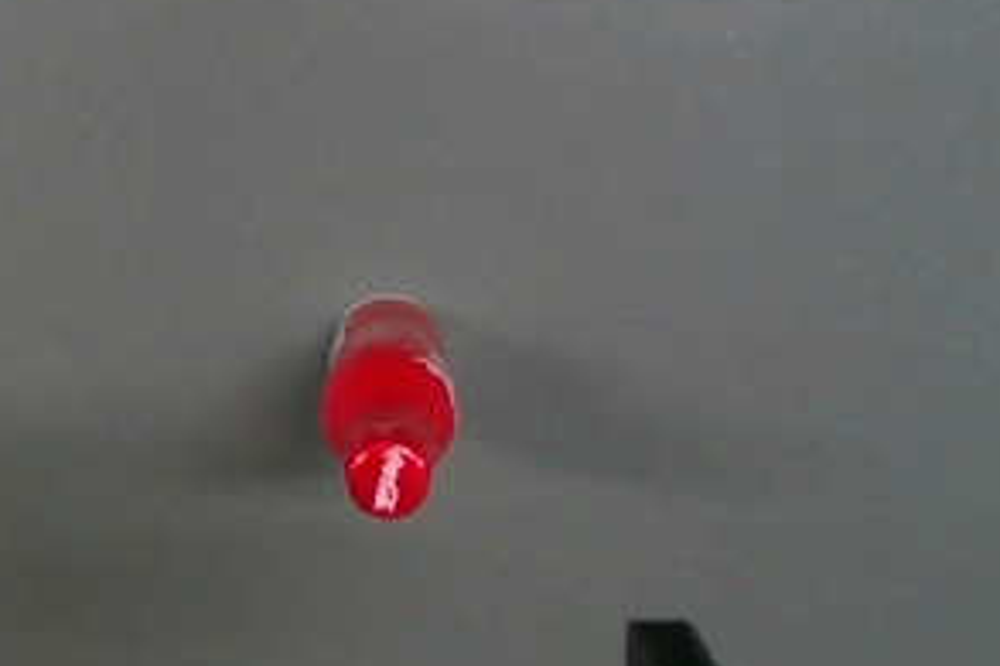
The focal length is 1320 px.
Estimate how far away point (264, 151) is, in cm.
60.3
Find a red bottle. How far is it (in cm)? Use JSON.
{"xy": [383, 397], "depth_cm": 46.6}
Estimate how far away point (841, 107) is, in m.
0.587
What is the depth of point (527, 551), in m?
0.619
